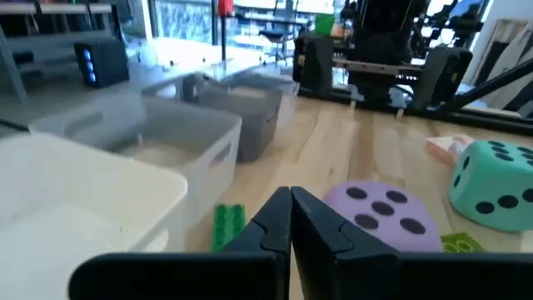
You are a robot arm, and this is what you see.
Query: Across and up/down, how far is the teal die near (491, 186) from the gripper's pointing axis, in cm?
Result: It's 23.3 cm to the right and 7.9 cm down in the gripper's frame.
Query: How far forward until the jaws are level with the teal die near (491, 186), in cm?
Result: That'd be 16.5 cm.
